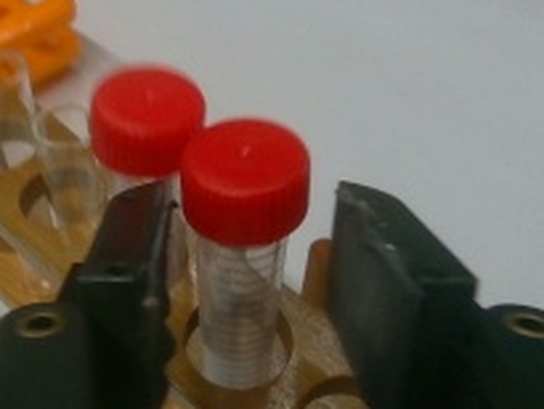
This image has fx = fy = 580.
- For this image, is the point at (396, 317) less than 4 cm away from the camera? Write 1 for yes and 0 for no.
- 0
- How much more remote from the camera is the point at (457, 75) than the point at (11, 165)? No need to be exact.
- 18 cm
- what is distance of the point at (120, 86) to the camera
No need to be exact.
- 10 cm
- I'm trying to figure out if the point at (335, 75) or the point at (94, 168) is closer to the camera. Which?
- The point at (94, 168)
- Camera distance of the point at (189, 163)? No need to be exact.
- 8 cm
